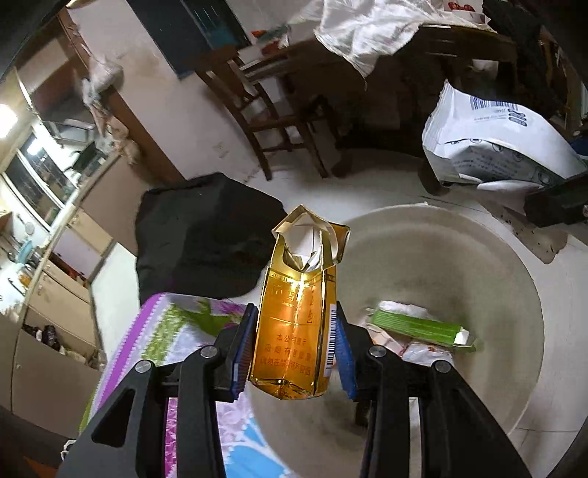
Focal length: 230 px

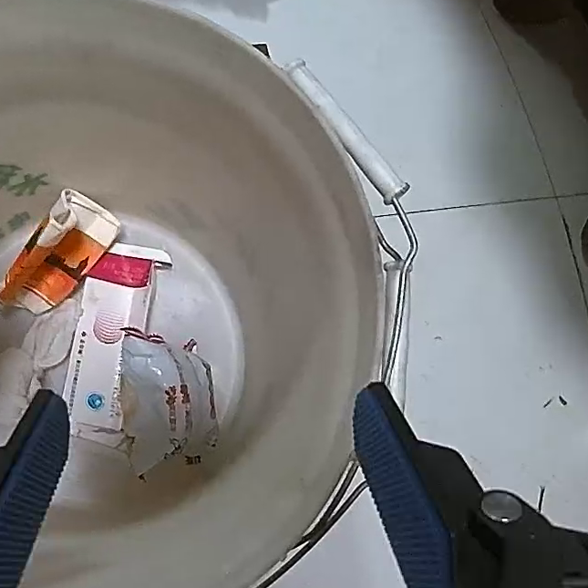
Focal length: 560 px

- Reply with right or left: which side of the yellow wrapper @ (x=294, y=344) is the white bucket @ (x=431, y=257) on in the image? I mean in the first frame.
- right
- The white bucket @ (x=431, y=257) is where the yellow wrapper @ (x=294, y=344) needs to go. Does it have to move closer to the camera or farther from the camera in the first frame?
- farther
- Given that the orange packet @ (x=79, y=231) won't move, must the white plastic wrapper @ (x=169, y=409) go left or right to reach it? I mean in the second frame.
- left
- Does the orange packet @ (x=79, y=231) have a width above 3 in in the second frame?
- no
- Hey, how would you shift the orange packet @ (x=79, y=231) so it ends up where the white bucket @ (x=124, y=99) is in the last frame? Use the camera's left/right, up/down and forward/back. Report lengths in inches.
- right by 1.8 in, up by 2.2 in and back by 4.2 in
